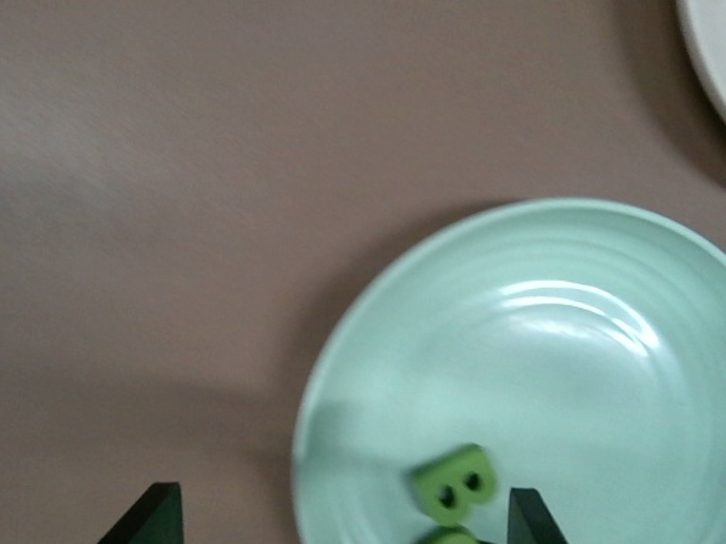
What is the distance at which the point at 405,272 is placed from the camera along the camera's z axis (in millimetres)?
192

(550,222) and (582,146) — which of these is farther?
(582,146)

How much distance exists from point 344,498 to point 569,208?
13.6 cm

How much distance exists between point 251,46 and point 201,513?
0.180 metres

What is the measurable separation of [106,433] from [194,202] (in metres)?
0.095

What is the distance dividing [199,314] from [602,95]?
17.8 centimetres

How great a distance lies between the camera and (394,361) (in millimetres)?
212

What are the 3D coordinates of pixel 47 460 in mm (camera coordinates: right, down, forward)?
(-120, 72, 211)

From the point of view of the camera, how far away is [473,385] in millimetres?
217

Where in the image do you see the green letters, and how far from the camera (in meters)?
(457, 516), 0.209 meters

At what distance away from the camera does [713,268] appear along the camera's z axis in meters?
0.201

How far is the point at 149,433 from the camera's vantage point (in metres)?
0.213

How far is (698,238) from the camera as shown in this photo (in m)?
0.196

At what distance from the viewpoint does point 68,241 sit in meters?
0.208

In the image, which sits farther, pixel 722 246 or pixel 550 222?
pixel 722 246

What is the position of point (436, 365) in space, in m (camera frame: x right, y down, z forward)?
(0.029, 0.037, 0.215)

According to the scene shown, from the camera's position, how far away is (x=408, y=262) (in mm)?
188
